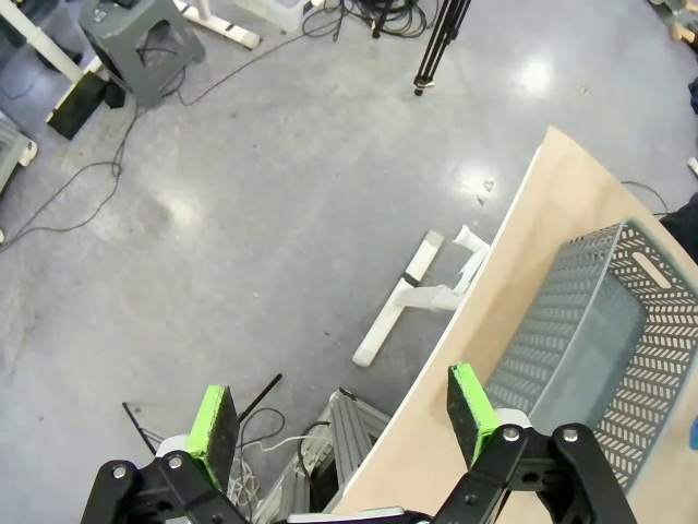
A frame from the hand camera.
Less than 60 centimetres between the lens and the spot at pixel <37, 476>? no
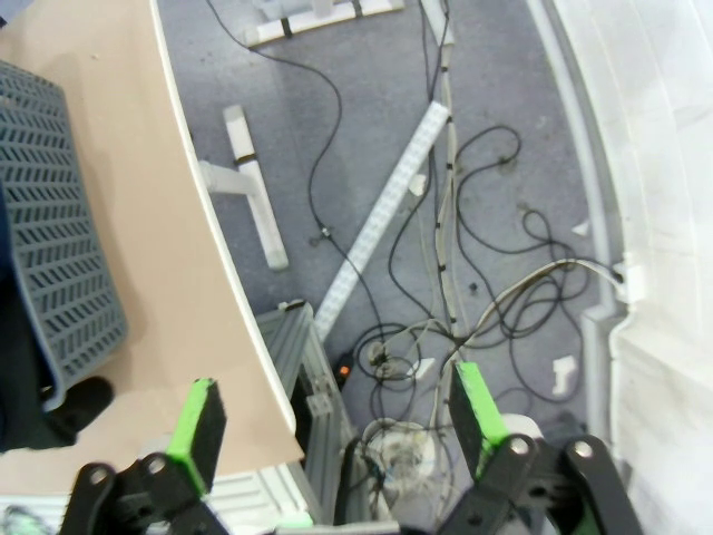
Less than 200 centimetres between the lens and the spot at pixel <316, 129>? yes
